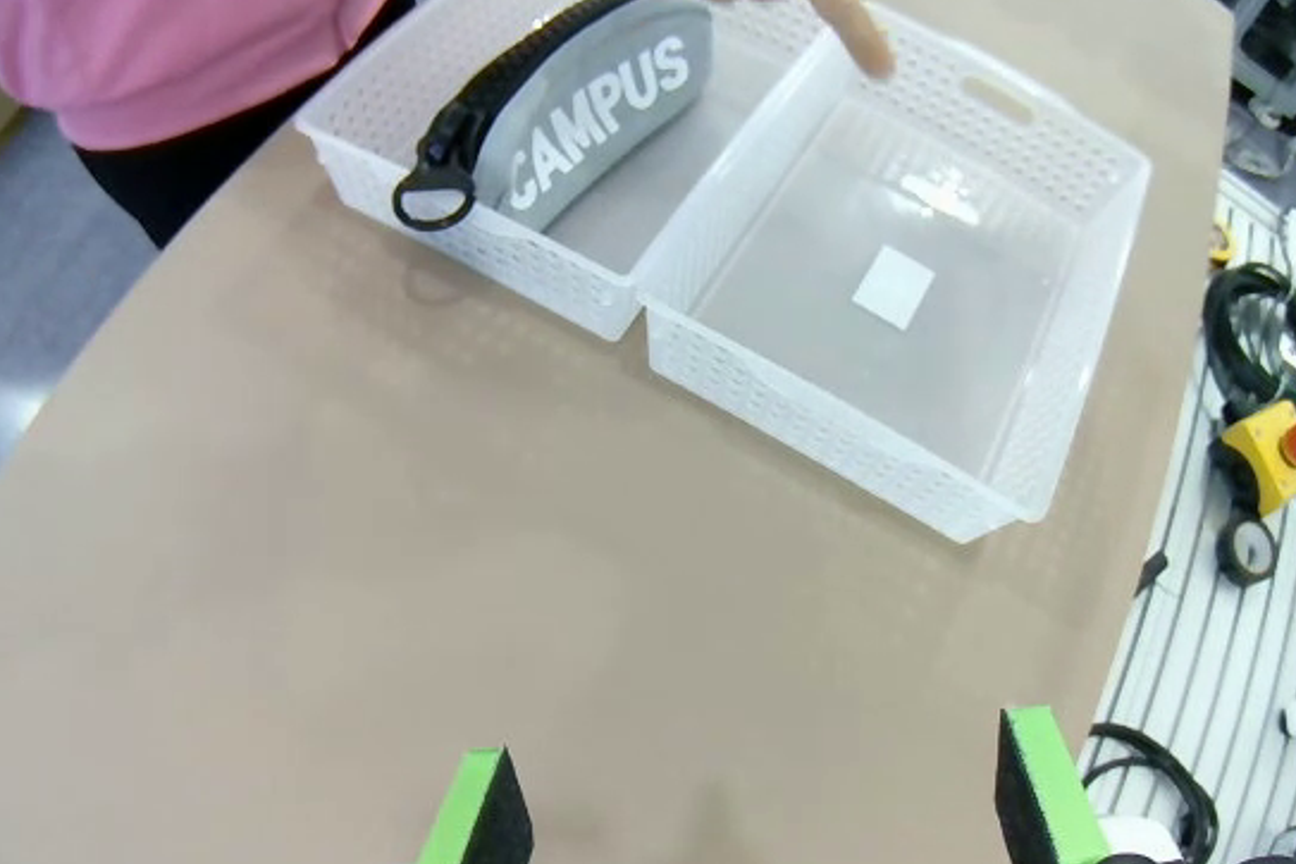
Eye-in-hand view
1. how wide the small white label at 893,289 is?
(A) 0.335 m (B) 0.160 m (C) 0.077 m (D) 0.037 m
D
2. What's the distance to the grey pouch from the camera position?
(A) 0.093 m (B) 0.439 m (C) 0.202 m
B
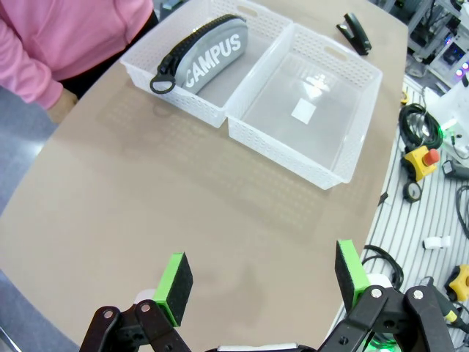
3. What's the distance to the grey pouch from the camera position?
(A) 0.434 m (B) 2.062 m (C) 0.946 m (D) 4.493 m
A
